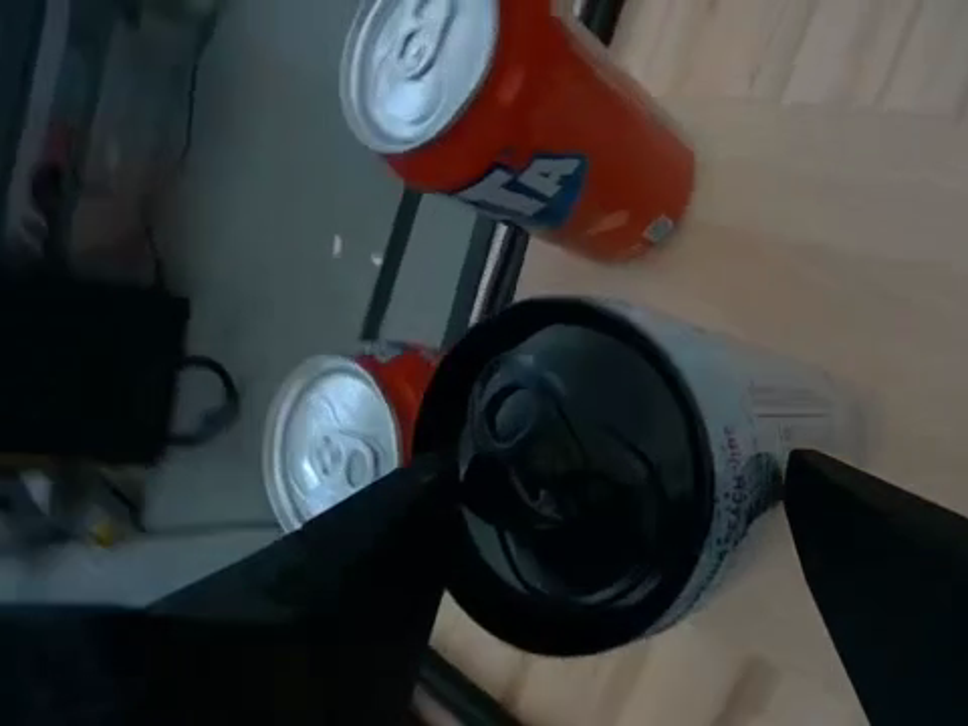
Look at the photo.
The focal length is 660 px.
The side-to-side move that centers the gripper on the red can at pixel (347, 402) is 70mm left.
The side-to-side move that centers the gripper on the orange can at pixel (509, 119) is 26mm left.
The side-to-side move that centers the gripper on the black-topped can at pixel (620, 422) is 3mm left.
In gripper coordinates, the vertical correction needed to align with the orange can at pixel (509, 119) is 58mm up.
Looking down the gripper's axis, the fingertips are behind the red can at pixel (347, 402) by 65mm.
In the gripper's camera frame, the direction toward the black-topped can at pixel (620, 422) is up.
